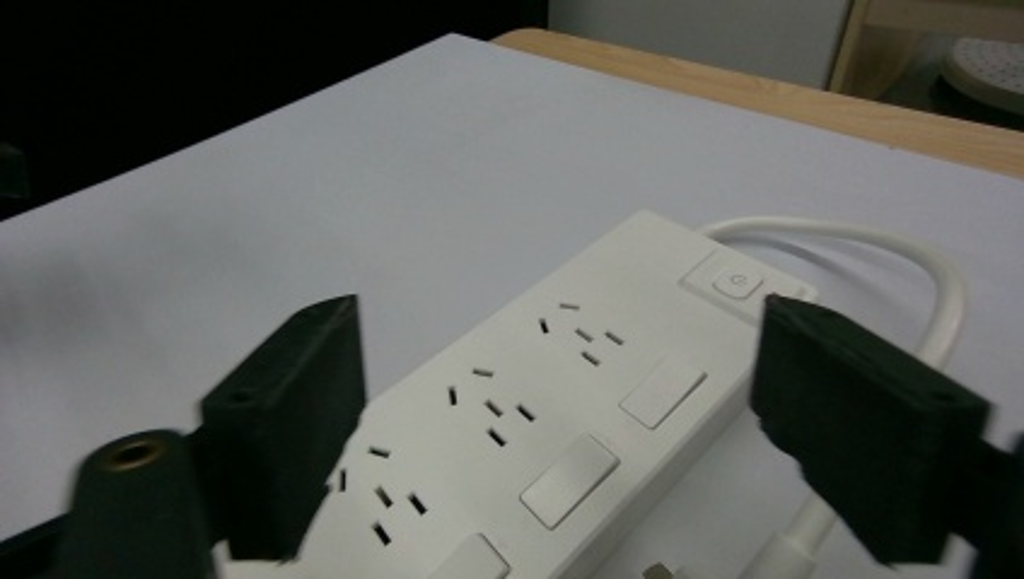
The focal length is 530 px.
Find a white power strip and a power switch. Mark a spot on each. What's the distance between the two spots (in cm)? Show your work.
White power strip: pixel (520, 449), depth ≈ 16.3 cm
Power switch: pixel (571, 478), depth ≈ 15.4 cm
Difference in the image plane ≈ 1.6 cm
Depth difference = 16.3 - 15.4 = 0.9 cm
Straight-line distance = √(difference in the image plane² + depth difference²) = √(1.6² + 0.9²) = 1.8 cm
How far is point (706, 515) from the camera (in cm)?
16.6
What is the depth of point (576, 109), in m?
0.374
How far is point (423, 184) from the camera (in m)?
0.328
